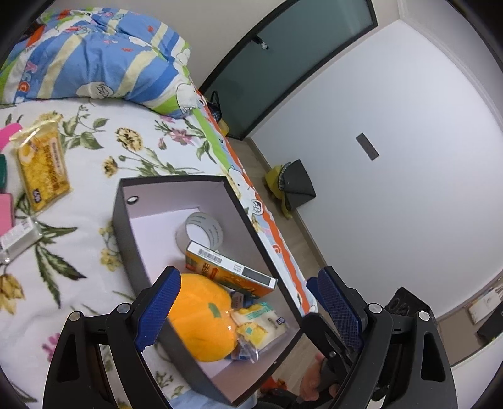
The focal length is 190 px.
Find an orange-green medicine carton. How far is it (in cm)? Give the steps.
Position in the image: (229, 272)
Edge pixels: (185, 252), (271, 292)
Span in pixels = sqrt((271 - 185)^2 + (292 - 252)^2) = 95 px
True span ≈ 14.6 cm
Depth = focal length * true span / span in pixels = 190 * 14.6 / 95 = 29.2 cm
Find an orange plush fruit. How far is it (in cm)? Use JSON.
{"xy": [201, 317], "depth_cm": 21.8}
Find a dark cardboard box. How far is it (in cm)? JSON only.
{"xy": [124, 220], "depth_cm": 20.7}
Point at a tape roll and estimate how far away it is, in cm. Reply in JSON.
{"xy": [204, 228], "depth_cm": 40.7}
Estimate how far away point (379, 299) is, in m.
1.497
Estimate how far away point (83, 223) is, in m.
0.234
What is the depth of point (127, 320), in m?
0.062
